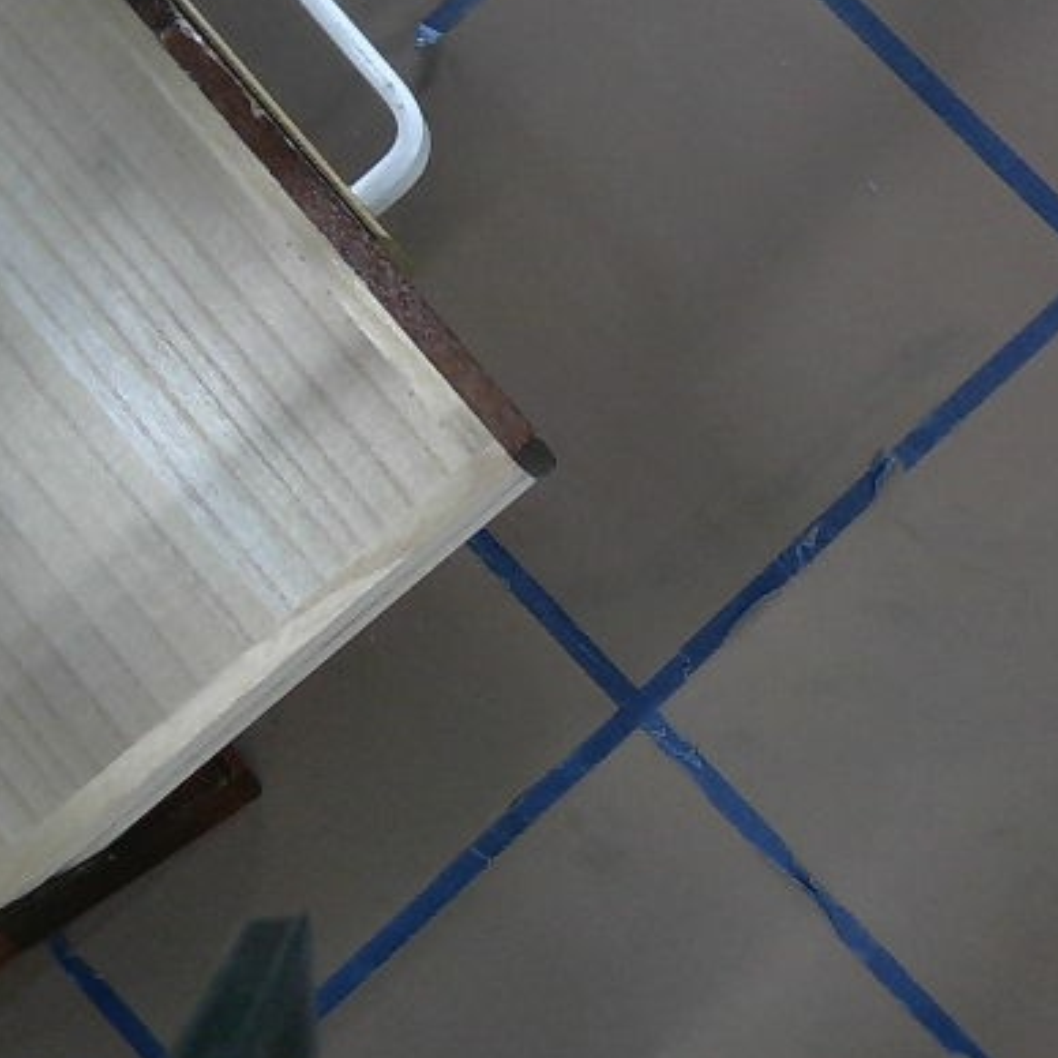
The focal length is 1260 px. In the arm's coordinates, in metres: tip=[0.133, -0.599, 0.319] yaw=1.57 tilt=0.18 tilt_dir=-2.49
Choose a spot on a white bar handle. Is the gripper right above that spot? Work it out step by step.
White bar handle: pixel (399, 173)
Spot straight below the gripper: (724, 675)
Error right in the image ≈ -0.084 m
Error up in the image ≈ 0.153 m
Image right, in the arm's axes = (cos(yaw), sin(yaw)) = (cos(1.57), sin(1.57)) = (0.001, 1.000)
Image up, in the arm's axes = (-sin(yaw), cos(yaw)) = (-1.000, 0.001)
Move = error right * image right + error up * image up = -0.084 * (0.001, 1.000) + 0.153 * (-1.000, 0.001) = (-0.153, -0.084) m
New position = tip + move = (0.133, -0.599) + (-0.153, -0.084) = (-0.020, -0.683) m
Distance to move = sqrt((-0.153)^2 + (-0.084)^2) = 0.175 m
Lined up (within 0.02 m)? 0.175 >= 0.02, so no
